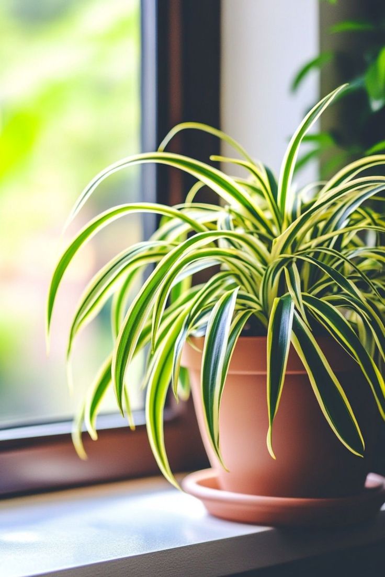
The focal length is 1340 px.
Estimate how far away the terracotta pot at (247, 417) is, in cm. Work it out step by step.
Endpoints: (196, 416), (378, 416)
Physical span ≈ 12.8 cm
Apparent span = 378 - 196 = 182 px
Depth = focal length · physical span / apparent span = 1340 · 12.8 / 182 = 94.2 cm
